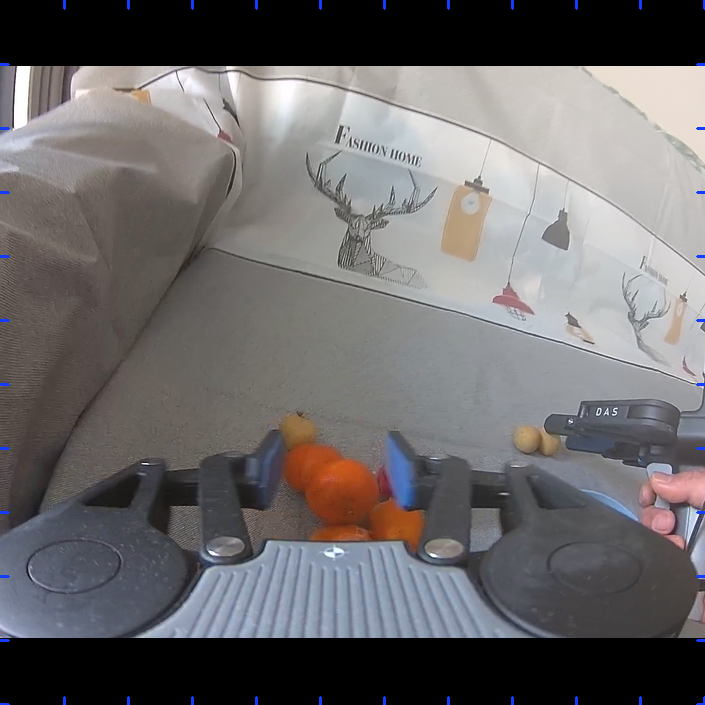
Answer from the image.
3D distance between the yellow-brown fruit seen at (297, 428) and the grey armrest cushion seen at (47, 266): 18 centimeters
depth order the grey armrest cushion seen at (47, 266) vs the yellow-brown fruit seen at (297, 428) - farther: the yellow-brown fruit
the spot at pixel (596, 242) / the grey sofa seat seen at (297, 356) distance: 56 centimeters
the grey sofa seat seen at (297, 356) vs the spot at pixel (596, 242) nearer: the grey sofa seat seen at (297, 356)
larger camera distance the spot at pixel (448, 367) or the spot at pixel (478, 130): the spot at pixel (478, 130)
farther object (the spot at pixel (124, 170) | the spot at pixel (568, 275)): the spot at pixel (568, 275)
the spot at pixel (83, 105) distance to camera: 20 centimeters
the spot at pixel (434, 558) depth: 6 centimeters
